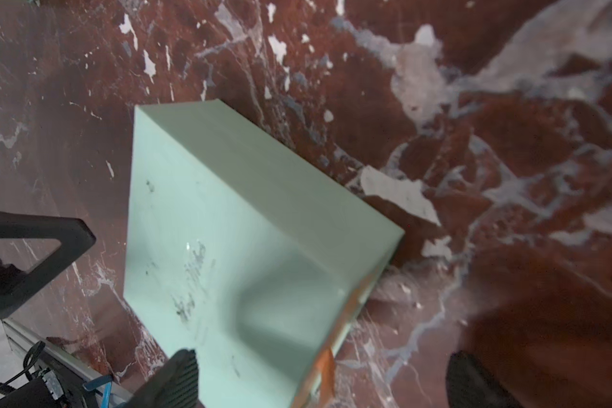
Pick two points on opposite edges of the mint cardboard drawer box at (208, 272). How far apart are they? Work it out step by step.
Real size ≈ 9.5 cm
Endpoints: (159, 343), (293, 152)
Apparent size = √((293 − 159)² + (343 − 152)²) = 233 px
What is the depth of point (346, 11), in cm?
9.8
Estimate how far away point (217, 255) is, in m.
0.100
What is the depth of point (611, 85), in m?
0.069
